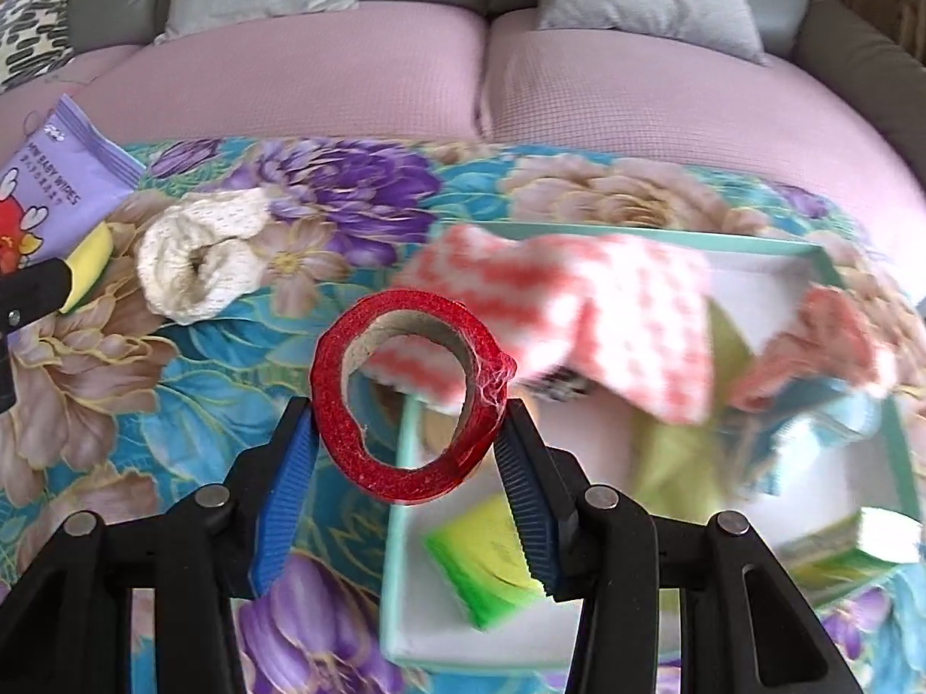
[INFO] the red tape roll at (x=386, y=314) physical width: 5cm
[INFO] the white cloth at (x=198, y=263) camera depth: 29cm
